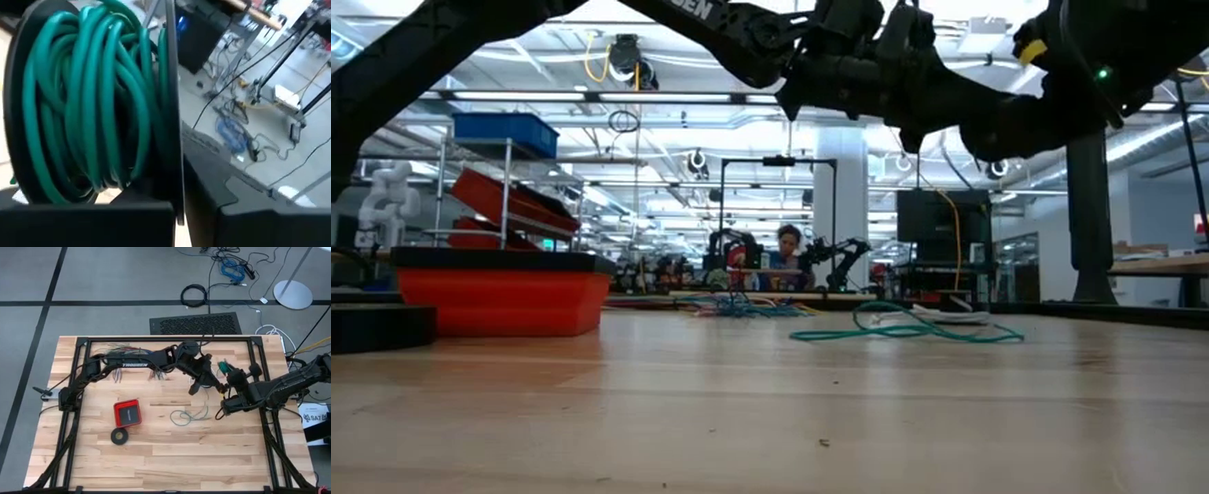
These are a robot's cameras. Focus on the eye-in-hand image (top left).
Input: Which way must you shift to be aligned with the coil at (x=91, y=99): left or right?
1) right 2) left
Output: 2
